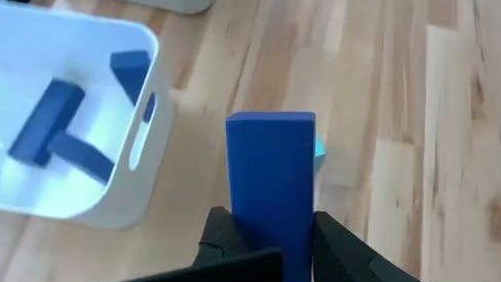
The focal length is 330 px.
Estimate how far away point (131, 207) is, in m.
0.24
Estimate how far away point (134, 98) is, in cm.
24.9
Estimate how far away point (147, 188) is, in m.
0.26
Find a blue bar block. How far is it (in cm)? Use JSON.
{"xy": [57, 108], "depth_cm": 27.3}
